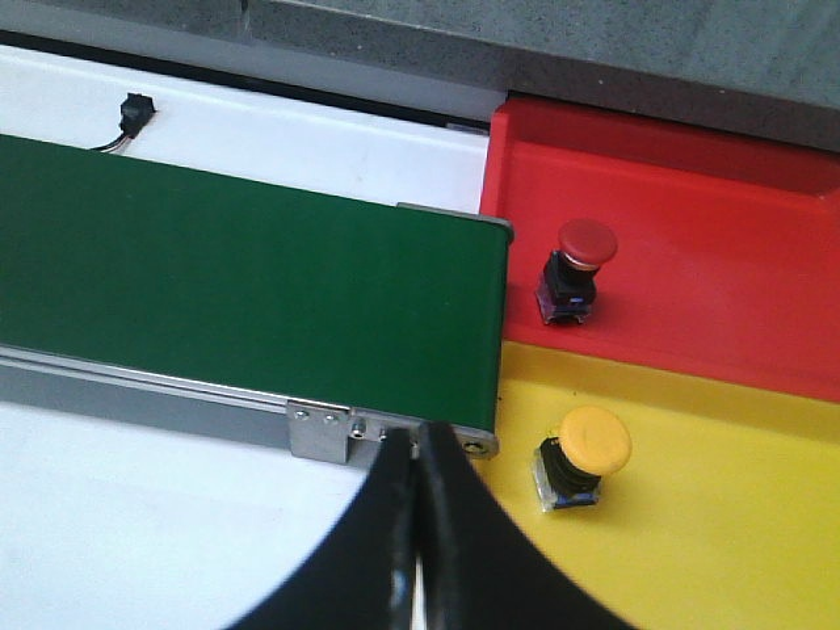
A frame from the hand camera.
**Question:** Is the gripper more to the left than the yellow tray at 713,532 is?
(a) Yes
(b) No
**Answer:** a

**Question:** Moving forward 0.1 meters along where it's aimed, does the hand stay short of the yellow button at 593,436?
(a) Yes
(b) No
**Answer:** a

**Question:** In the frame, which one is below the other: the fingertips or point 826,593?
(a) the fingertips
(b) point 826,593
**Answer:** b

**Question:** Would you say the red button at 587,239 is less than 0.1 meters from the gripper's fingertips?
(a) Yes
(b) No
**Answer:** b

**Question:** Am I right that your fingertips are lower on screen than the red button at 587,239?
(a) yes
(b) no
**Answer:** a

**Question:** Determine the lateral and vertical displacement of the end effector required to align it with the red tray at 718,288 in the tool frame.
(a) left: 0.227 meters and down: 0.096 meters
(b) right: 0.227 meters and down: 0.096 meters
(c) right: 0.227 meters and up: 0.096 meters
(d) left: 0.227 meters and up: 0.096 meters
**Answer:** b

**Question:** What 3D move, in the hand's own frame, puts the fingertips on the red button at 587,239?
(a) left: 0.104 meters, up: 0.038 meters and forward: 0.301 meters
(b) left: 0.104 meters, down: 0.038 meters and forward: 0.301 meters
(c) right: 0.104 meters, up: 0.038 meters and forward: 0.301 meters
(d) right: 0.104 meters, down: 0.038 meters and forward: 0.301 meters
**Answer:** d

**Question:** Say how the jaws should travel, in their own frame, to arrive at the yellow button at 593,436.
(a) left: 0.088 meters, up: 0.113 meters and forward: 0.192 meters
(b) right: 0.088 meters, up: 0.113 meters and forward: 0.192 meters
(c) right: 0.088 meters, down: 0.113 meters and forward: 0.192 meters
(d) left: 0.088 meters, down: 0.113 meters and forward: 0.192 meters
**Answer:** c

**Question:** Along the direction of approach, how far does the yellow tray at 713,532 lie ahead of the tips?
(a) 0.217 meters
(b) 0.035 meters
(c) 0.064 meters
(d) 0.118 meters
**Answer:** a

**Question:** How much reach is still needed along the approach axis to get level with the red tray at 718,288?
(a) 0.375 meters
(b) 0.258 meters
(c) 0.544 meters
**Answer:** a

